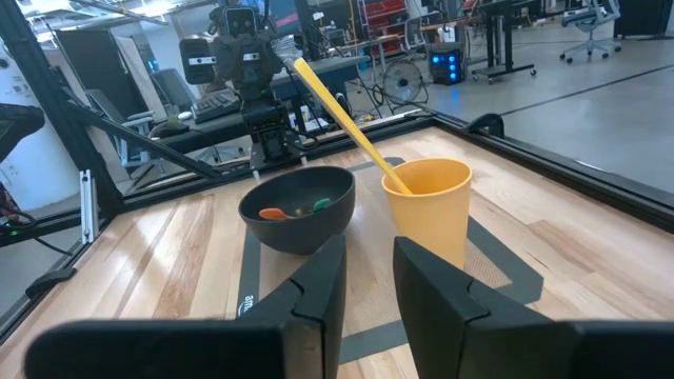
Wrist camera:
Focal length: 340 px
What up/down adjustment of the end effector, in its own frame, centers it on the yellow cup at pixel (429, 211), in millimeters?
It's 59 millimeters down.
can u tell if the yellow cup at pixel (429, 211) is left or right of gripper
Right for the yellow cup at pixel (429, 211).
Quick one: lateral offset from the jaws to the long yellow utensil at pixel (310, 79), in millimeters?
28 millimeters left, roughly.
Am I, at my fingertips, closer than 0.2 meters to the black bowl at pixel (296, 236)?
no
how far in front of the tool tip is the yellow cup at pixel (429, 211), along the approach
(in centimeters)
Estimated 16.6 centimeters.
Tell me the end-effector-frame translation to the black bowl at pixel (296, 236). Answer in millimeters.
It's 57 millimeters left, 120 millimeters down and 236 millimeters forward in the gripper's frame.
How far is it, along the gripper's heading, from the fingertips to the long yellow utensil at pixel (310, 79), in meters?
0.111 meters forward.
